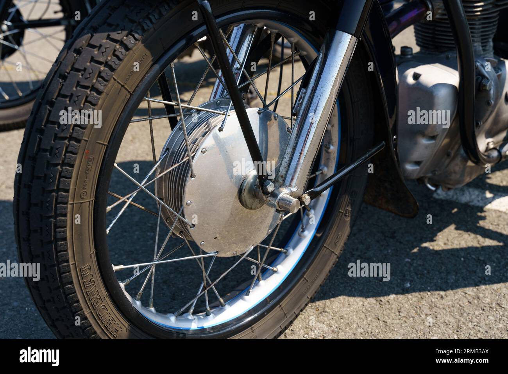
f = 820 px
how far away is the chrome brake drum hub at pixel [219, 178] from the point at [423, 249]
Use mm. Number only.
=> 563
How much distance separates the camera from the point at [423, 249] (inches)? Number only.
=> 59.9
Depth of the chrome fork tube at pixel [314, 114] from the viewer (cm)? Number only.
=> 109.5
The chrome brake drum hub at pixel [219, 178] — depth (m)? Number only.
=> 1.109
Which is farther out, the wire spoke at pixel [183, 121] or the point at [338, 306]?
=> point at [338, 306]
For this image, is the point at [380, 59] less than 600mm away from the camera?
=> No
